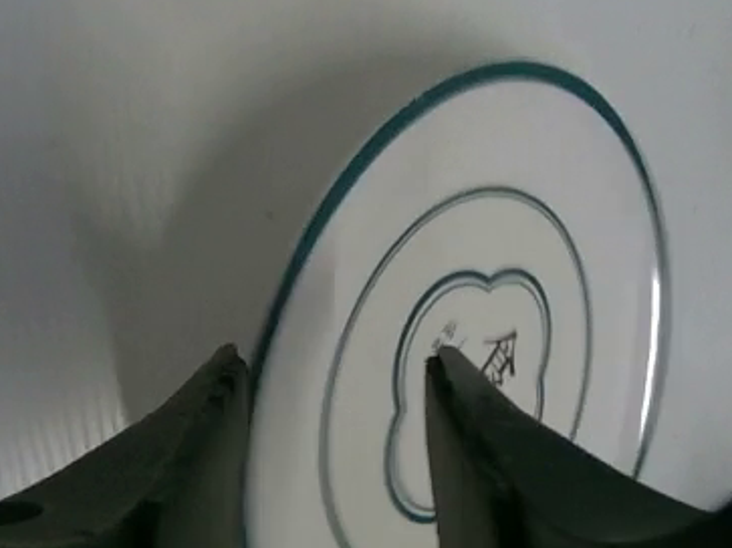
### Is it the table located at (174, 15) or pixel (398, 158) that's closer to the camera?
the table located at (174, 15)

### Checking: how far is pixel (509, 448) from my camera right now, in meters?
0.096 meters

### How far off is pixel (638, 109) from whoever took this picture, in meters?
0.260 meters

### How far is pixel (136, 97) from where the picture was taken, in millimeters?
178 millimeters

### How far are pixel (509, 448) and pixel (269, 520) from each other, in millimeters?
121 millimeters

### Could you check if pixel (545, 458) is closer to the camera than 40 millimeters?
no

